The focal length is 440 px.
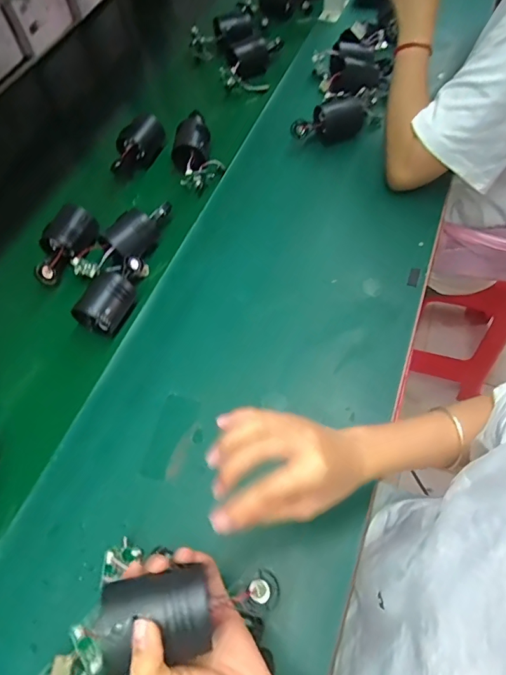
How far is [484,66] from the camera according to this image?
55.6 cm

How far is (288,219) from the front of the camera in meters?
0.734

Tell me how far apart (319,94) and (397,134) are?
11.64 inches

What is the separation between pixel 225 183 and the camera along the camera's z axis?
710mm

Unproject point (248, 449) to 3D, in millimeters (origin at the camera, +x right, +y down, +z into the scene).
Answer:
(-3, 77, 298)

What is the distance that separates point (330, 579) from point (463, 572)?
0.845ft

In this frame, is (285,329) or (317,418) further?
(285,329)

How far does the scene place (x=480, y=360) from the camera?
1.132m

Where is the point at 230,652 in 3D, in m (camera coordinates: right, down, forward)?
(-0.015, 0.218, 0.296)

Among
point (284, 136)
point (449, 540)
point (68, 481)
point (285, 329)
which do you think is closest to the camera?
point (449, 540)

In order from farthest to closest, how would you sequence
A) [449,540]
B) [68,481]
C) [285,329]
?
[285,329] > [68,481] > [449,540]

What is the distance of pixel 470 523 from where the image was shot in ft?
0.896

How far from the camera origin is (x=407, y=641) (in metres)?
0.295

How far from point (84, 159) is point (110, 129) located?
9.2 centimetres

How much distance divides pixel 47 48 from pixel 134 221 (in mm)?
673

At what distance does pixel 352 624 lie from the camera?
17.73 inches

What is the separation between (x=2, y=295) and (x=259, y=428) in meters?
0.894

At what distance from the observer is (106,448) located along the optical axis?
1.570 feet

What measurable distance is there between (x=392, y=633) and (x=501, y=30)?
2.252ft

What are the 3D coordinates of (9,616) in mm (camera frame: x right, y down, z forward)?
(-231, 266, 421)

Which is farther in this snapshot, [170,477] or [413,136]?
[413,136]

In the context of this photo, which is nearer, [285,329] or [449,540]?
[449,540]

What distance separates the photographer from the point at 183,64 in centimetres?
140.3
